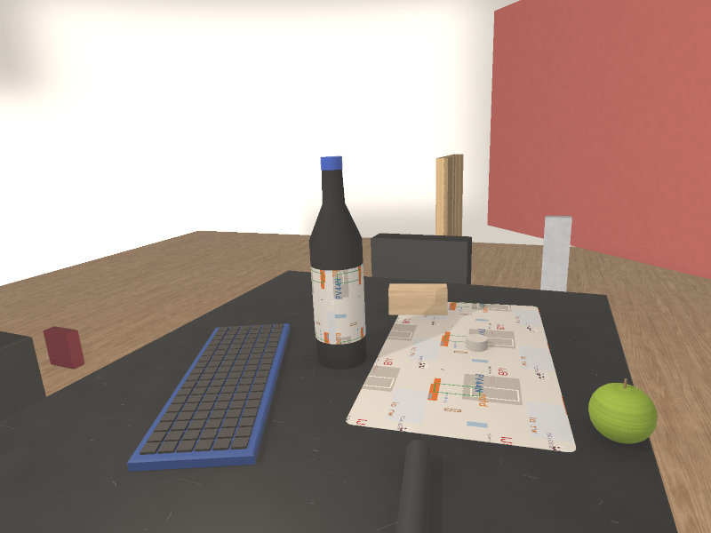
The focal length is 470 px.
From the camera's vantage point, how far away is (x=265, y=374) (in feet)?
2.109

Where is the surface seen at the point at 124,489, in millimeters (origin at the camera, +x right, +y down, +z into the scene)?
(-227, 219, 462)

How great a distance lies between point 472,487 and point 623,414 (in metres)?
0.173

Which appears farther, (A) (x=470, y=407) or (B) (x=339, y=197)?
(B) (x=339, y=197)

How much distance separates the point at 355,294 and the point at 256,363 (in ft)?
0.572

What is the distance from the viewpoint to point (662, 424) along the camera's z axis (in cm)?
186.7

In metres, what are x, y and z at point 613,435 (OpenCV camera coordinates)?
(0.266, 0.174, 0.483)

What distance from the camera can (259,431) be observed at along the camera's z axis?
523 mm

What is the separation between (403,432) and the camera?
1.747 feet

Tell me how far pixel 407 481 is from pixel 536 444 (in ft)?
0.543

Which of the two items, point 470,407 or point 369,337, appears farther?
point 369,337

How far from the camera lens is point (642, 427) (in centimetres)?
47.0

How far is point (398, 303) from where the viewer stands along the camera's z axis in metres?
0.877

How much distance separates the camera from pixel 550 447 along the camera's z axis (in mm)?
496

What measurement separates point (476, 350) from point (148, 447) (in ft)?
1.530

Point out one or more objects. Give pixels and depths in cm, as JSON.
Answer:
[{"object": "keyboard", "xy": [218, 403], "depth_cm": 57.5}, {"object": "bottle", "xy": [337, 276], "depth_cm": 64.6}, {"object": "cap", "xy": [476, 342], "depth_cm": 71.6}, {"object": "block", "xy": [418, 298], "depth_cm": 87.0}]

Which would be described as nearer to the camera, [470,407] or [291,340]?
[470,407]

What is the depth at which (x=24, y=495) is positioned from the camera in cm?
45.9
